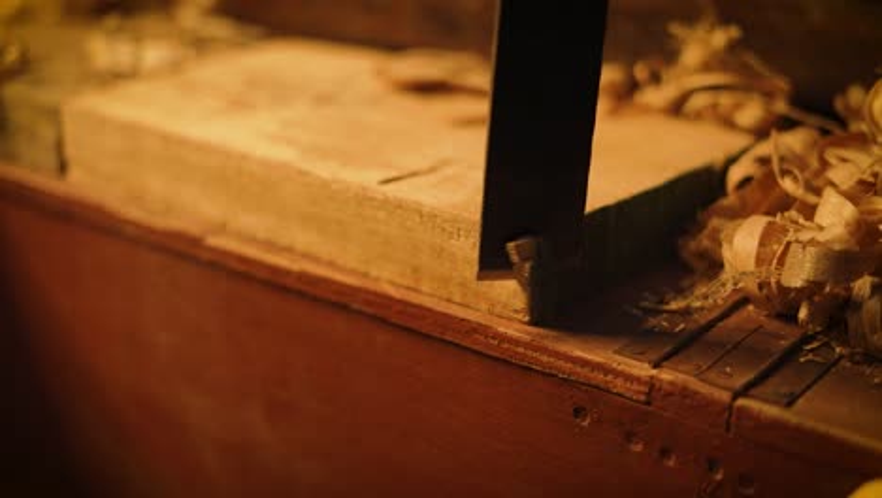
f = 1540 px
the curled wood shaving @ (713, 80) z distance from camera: 817 millimetres
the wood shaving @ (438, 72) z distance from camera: 894 millimetres
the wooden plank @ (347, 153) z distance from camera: 778 millimetres
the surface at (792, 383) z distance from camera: 654 millimetres
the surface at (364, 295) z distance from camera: 728 millimetres
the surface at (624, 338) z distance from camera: 685 millimetres
